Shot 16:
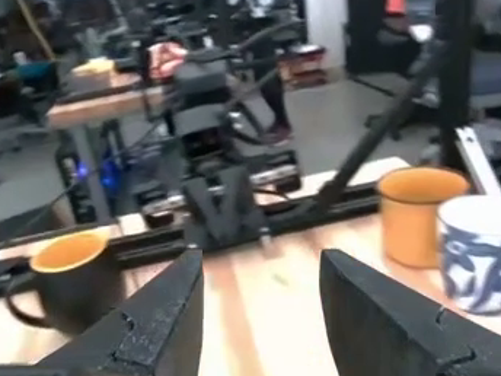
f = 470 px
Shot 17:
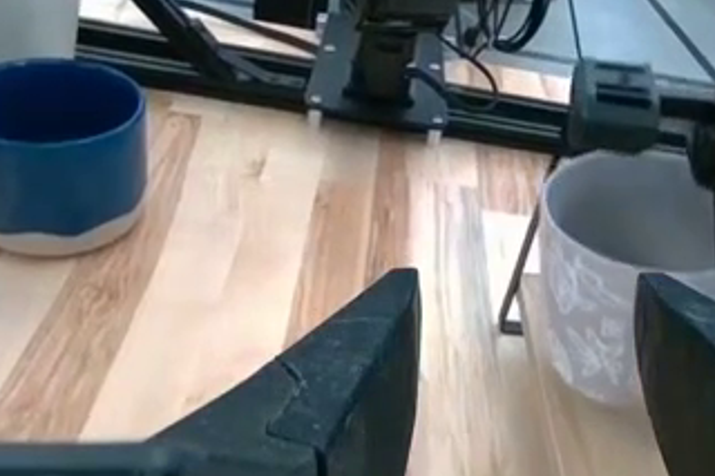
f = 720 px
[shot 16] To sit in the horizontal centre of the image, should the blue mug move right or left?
Left.

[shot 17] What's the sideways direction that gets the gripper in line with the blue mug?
Left.

